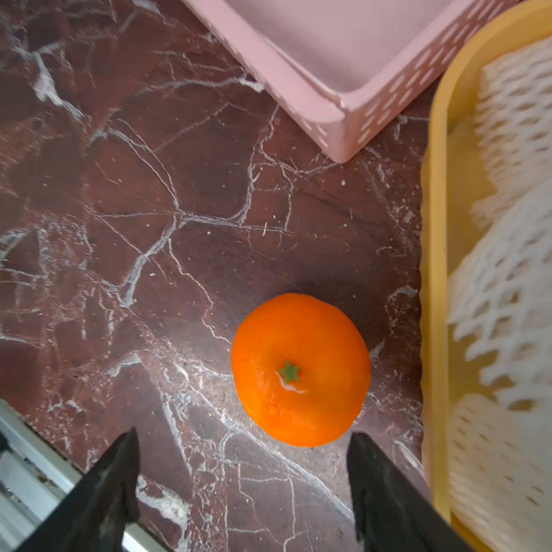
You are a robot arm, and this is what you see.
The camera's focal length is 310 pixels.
To widen the gripper's gap from the orange at pixel (301, 357), is a move to the left or to the right needed?
Answer: left
In the image, should the orange at pixel (301, 357) move up or down to reach the pink basket at pixel (344, 60)?
Answer: up
Would the fingertips undershoot the level of the orange at pixel (301, 357) were the gripper moved 100 mm forward along its axis? Yes or no?
Answer: no
